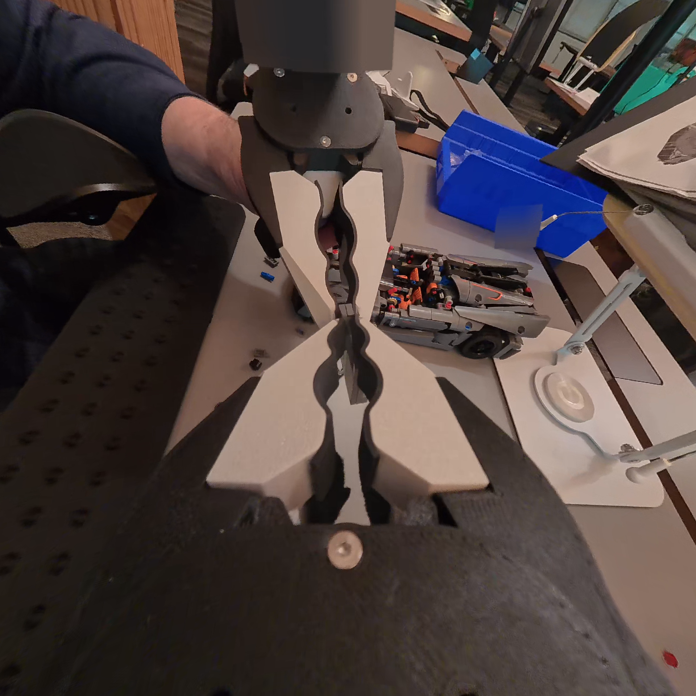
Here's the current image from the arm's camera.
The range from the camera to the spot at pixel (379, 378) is 9.4 cm.
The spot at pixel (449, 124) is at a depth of 72.2 cm.
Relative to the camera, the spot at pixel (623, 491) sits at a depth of 29.9 cm.
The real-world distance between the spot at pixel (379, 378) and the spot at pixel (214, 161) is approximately 24.5 cm.
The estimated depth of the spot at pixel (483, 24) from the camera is 319.3 cm.
